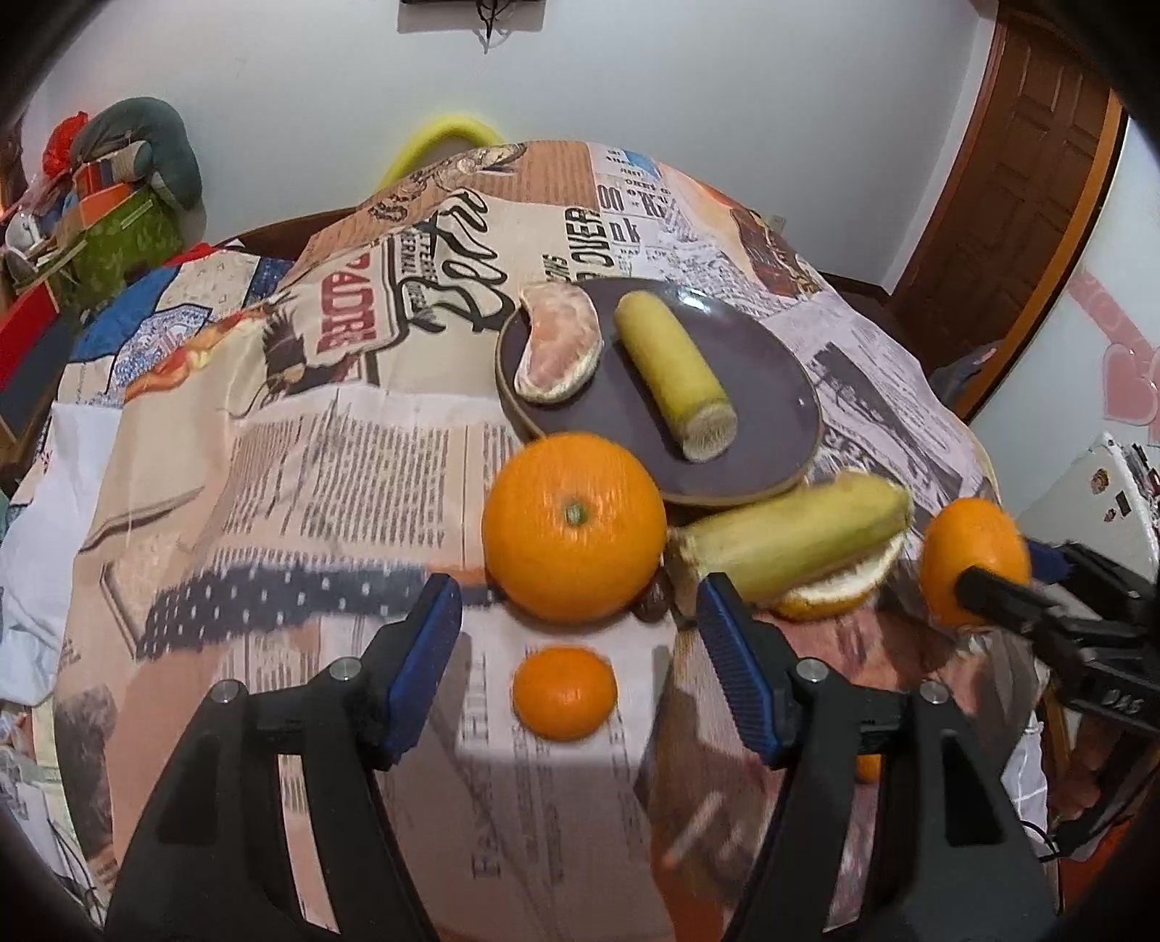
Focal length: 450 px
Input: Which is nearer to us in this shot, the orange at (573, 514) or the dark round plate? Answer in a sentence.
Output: The orange is the nearer one.
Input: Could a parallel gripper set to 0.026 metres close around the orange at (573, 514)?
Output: no
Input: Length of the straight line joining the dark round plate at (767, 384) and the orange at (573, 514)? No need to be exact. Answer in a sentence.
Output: The distance is about 0.19 metres.
